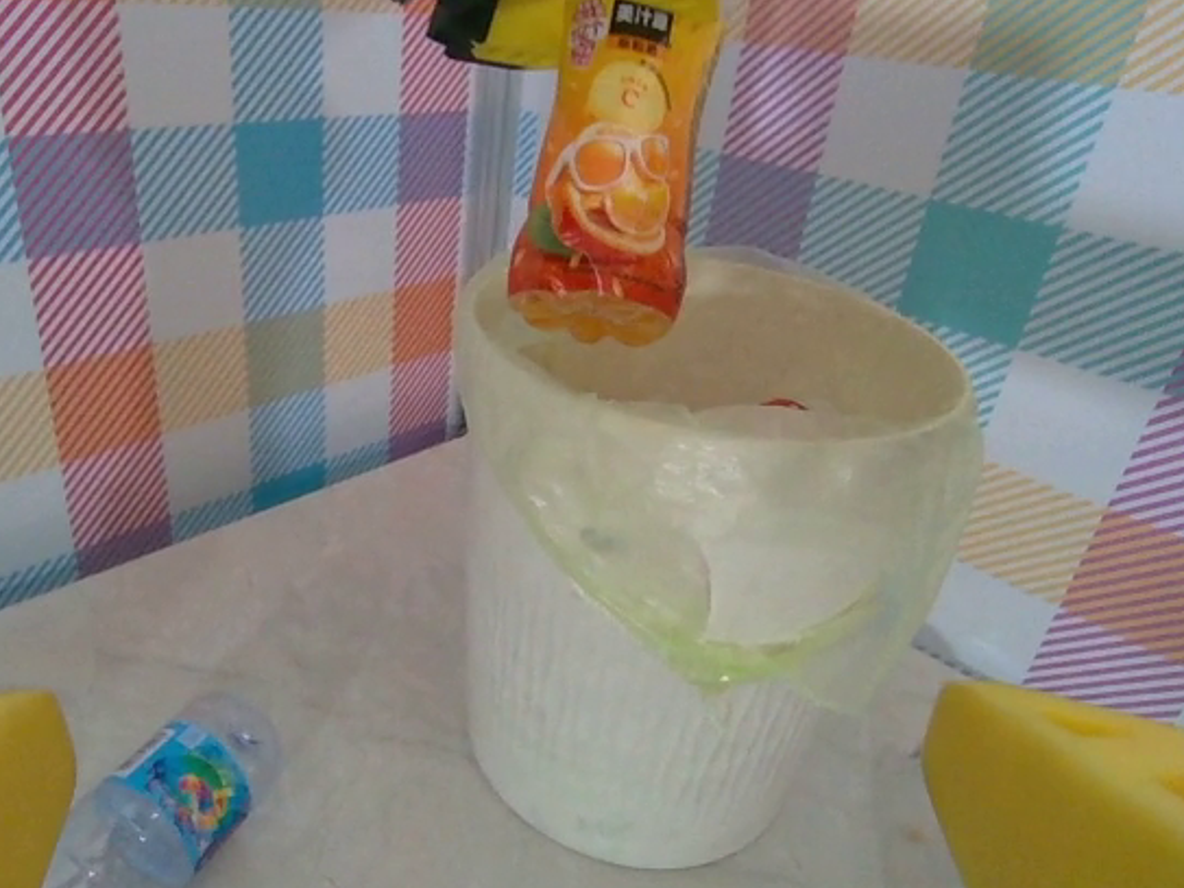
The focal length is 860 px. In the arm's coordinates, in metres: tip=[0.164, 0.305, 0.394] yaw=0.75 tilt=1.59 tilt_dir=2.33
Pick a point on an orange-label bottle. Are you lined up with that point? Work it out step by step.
Orange-label bottle: pixel (613, 166)
Where the gripper would land if it went straight down: below the image
Error right in the image ~ 0.041 m
Error up in the image ~ 0.234 m
Image right, in the arm's axes = (cos(yaw), sin(yaw)) = (cos(0.75), sin(0.75)) = (0.732, 0.682)
Image up, in the arm's axes = (-sin(yaw), cos(yaw)) = (-0.682, 0.732)
Move = error right * image right + error up * image up = 0.041 * (0.732, 0.682) + 0.234 * (-0.682, 0.732) = (-0.130, 0.199) m
New position = tip + move = (0.164, 0.305) + (-0.130, 0.199) = (0.034, 0.504) m
Distance to move = sqrt((-0.130)**2 + 0.199**2) = 0.238 m
Lined up (within 0.02 m)? 0.238 >= 0.02, so no
